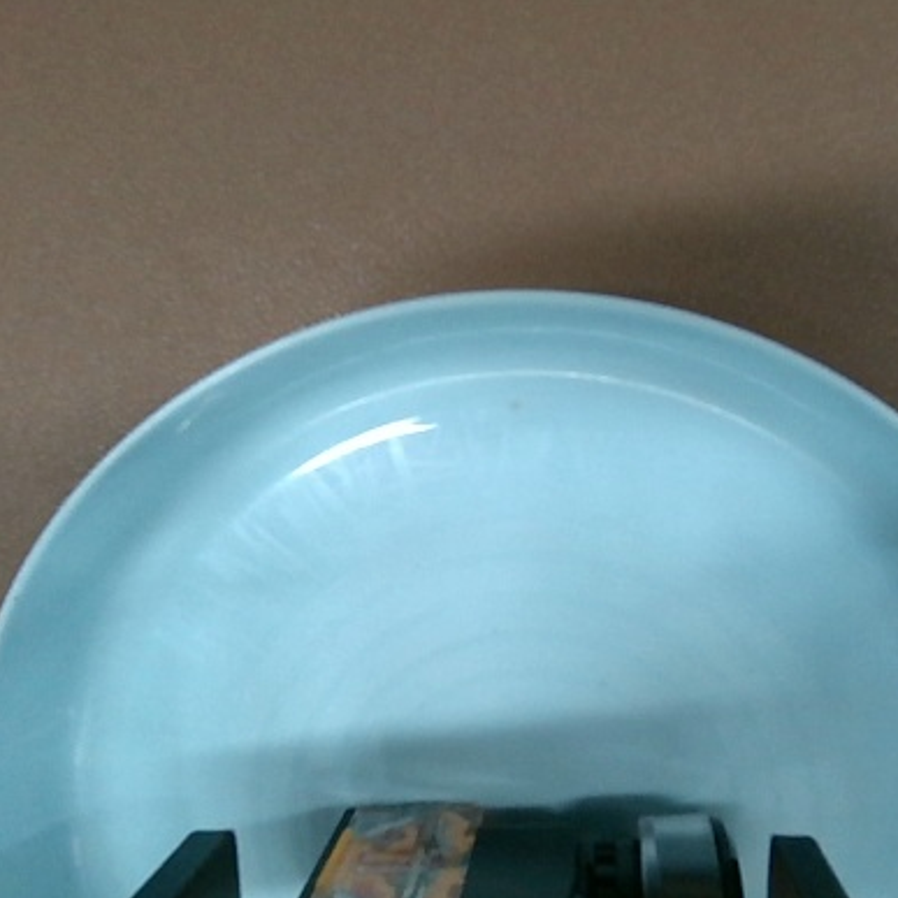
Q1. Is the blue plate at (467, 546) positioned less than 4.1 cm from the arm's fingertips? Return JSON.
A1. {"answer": false}

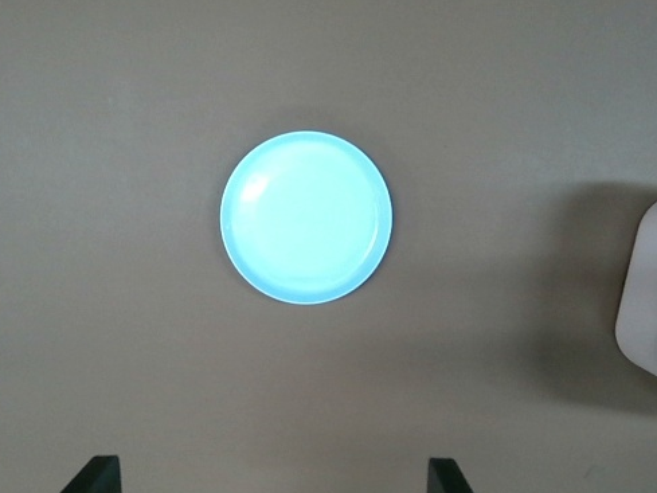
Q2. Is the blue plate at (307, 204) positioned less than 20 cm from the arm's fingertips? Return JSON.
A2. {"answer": false}

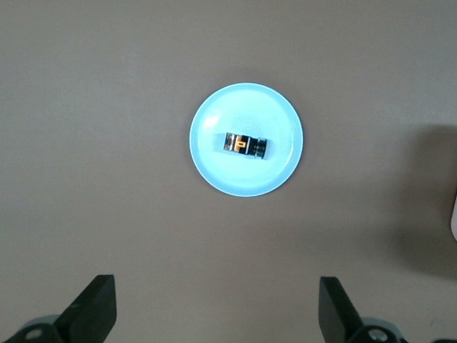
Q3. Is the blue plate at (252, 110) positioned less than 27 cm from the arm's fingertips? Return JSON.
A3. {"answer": false}

